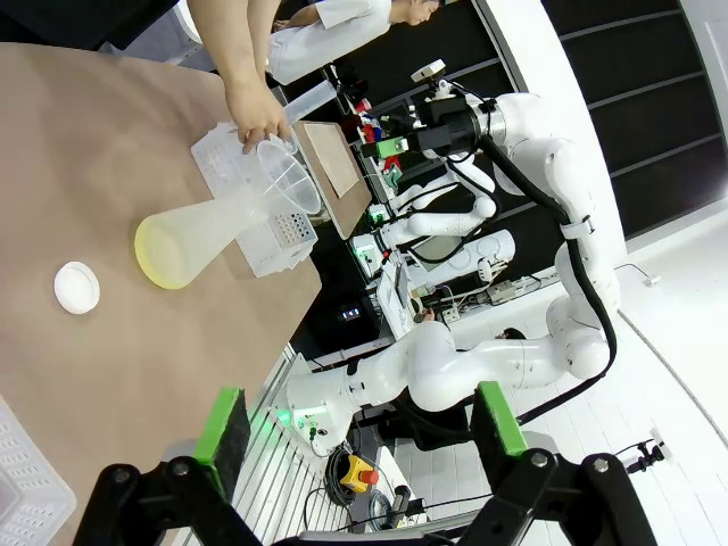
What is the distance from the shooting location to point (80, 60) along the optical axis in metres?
0.42

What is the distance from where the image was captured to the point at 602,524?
0.268ft

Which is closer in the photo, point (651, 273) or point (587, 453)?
point (587, 453)

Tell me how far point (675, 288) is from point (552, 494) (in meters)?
4.71

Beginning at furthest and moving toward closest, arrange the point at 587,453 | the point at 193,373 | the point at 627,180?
1. the point at 627,180
2. the point at 587,453
3. the point at 193,373

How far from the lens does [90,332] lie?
0.35 metres

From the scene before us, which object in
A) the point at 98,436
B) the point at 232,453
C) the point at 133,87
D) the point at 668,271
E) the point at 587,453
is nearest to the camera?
the point at 232,453

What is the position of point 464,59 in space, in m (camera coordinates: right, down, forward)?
(1.254, -2.690, 4.411)

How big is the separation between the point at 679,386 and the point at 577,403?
0.90 meters

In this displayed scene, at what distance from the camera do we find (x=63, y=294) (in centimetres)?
32.9

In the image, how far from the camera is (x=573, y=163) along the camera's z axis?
1.811ft

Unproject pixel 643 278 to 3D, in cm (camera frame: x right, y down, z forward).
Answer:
(323.5, -2.7, 395.7)

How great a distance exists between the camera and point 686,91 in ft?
12.38

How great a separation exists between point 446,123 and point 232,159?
0.35 meters

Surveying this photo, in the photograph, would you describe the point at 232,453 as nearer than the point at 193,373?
Yes

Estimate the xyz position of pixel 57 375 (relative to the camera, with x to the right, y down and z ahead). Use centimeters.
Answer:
(-27.9, 8.8, 29.7)

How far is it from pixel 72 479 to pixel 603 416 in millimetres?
3352

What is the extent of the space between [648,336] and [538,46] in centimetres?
337.1

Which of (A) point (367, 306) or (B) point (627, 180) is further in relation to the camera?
(B) point (627, 180)

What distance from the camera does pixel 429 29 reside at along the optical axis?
435.0cm

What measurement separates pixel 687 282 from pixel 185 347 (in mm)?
4735

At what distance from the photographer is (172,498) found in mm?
92

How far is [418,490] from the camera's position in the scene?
295.1 cm
